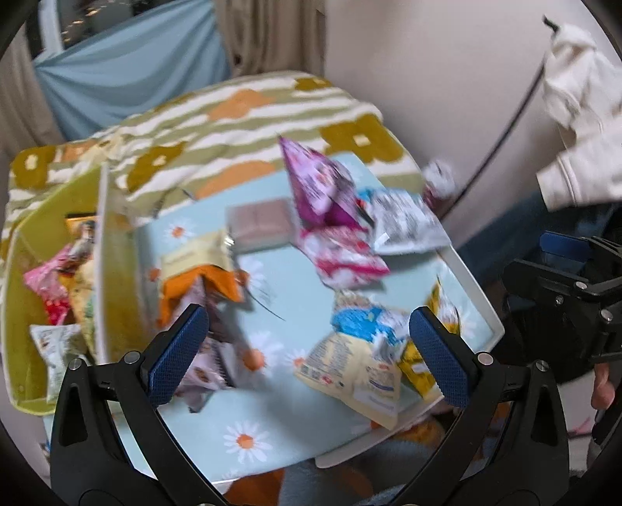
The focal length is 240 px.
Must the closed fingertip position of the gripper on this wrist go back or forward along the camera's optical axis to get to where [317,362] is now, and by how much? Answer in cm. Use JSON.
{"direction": "forward", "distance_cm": 7.7}

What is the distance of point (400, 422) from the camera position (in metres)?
0.169

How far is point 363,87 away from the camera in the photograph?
1.009m

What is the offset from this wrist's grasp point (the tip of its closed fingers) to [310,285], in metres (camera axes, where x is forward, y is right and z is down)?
(0.154, 0.001, 0.020)

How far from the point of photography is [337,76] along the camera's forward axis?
1.137 meters

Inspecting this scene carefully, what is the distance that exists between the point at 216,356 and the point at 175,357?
118 mm

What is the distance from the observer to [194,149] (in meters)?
0.662

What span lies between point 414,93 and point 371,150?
0.389 m

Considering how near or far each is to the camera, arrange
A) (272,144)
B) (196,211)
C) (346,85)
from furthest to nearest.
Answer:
(346,85) → (272,144) → (196,211)

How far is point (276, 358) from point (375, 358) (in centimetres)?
11.1

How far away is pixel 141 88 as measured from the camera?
93.9cm

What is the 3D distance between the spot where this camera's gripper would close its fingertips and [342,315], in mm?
98

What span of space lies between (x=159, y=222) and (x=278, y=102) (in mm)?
749

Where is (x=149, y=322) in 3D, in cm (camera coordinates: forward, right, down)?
(23.6, -20.1, 10.3)

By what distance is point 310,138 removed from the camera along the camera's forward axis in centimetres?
72.8

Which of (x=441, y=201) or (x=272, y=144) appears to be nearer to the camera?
(x=272, y=144)

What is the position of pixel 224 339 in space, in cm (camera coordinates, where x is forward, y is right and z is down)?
(19.6, -7.9, 9.2)

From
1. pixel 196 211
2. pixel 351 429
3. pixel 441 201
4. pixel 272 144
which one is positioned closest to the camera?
pixel 351 429

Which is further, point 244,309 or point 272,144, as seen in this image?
point 272,144

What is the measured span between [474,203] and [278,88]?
953 millimetres

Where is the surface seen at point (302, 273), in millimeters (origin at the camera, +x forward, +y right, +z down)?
(293, -9, 42)

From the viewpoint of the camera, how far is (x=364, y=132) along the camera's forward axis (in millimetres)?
733

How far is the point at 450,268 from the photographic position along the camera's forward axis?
0.279m

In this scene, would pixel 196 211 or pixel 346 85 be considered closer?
pixel 196 211

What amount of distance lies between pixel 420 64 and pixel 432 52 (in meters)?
0.079

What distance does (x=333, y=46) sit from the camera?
39.98 inches

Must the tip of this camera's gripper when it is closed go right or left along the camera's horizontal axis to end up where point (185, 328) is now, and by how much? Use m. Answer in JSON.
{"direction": "left", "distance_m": 0.050}
